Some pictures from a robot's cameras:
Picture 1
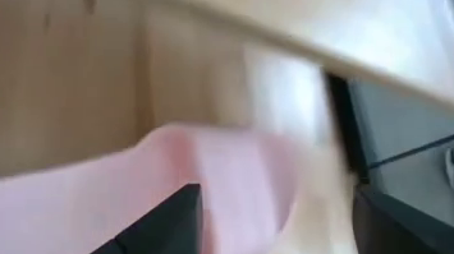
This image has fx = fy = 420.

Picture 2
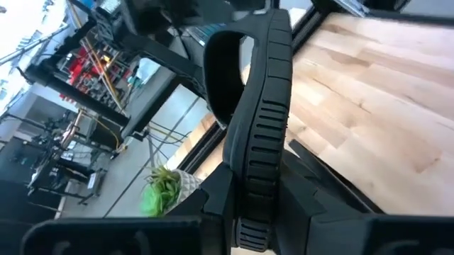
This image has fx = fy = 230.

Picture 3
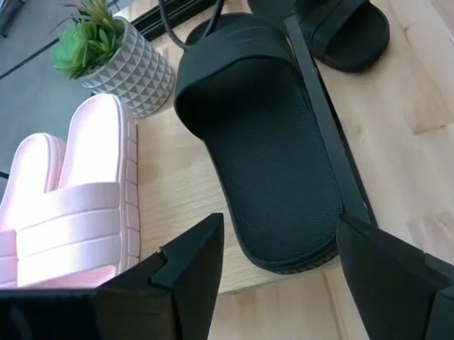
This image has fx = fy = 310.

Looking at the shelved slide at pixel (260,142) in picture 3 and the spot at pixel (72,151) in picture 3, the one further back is the spot at pixel (72,151) in picture 3.
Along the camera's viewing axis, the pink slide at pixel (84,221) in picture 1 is 25.1 centimeters out.
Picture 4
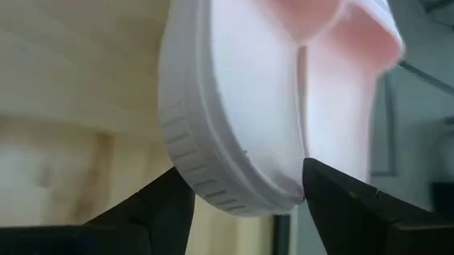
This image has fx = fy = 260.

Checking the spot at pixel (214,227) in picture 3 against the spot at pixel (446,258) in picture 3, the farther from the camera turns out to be the spot at pixel (446,258) in picture 3.
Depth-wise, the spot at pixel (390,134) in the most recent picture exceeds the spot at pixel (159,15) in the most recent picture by 171.2 centimeters.
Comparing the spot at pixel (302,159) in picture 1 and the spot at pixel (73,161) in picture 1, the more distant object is the spot at pixel (302,159) in picture 1.
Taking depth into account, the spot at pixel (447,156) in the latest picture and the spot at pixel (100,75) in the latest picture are 283.9 centimeters apart.
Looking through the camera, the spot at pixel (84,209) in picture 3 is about 25.5 centimeters away.
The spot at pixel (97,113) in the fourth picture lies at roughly 15.6 centimeters from the camera.
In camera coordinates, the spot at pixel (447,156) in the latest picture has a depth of 220.5 centimeters.
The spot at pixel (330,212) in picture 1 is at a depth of 37.5 centimeters.
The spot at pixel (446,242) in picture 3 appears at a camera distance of 27.7 centimeters.
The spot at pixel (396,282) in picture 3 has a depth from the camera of 6.6 centimeters.
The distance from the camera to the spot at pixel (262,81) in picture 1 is 39.2 centimeters.
